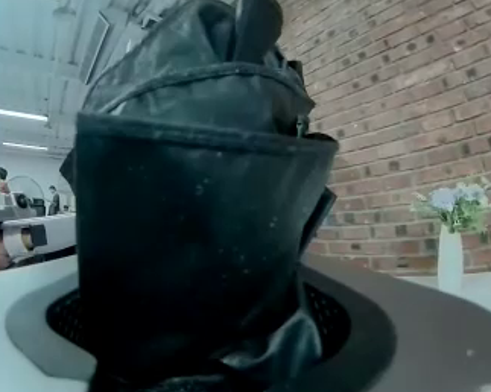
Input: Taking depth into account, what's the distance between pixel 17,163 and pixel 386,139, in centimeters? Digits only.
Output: 612.3
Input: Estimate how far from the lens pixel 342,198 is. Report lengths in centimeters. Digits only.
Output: 97.0
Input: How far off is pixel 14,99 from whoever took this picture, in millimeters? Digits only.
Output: 2491
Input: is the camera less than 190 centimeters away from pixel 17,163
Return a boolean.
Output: false
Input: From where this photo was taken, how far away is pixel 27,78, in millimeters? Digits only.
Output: 2073
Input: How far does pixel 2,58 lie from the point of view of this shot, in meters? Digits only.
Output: 1.450
